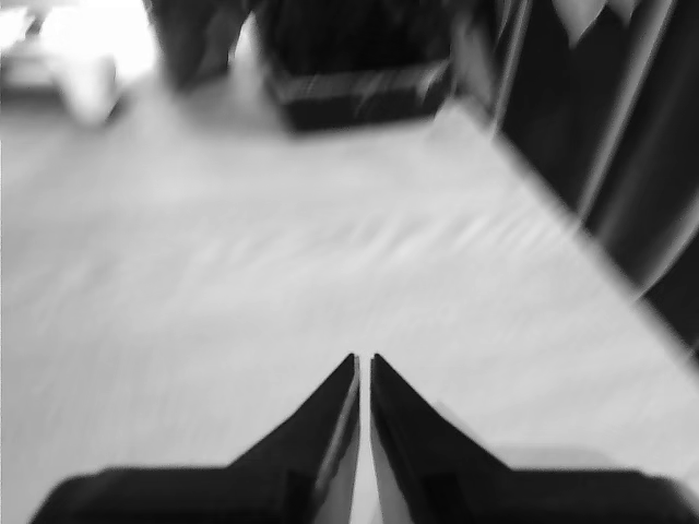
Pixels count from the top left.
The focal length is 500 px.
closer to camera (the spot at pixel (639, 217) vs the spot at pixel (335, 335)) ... spot at pixel (335, 335)
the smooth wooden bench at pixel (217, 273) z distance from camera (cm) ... 28.2
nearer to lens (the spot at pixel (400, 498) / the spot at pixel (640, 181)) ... spot at pixel (400, 498)
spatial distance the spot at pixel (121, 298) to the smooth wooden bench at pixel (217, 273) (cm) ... 5.1
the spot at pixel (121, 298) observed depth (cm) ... 26.8
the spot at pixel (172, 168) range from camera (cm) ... 35.1
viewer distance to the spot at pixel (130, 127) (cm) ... 38.8
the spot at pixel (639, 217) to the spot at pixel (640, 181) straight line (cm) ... 5.5
